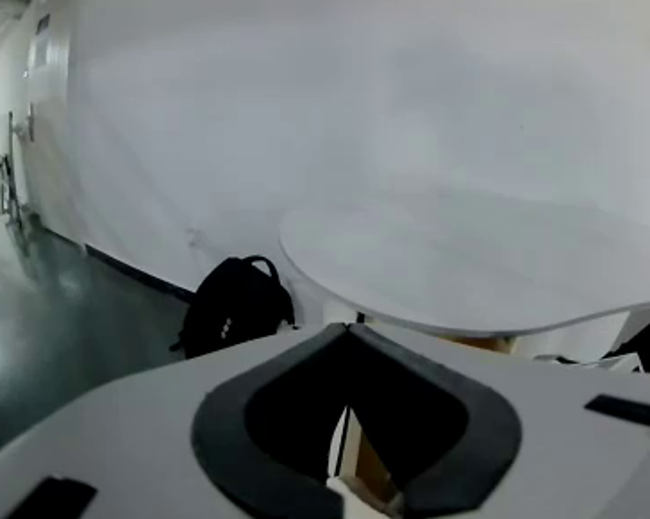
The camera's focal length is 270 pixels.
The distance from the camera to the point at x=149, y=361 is 45.1in.
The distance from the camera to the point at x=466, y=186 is 26.2in.
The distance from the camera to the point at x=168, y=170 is 40.9in.
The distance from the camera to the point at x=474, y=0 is 16.8in.
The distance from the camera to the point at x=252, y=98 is 30.3in.
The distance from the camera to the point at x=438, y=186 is 27.3in.
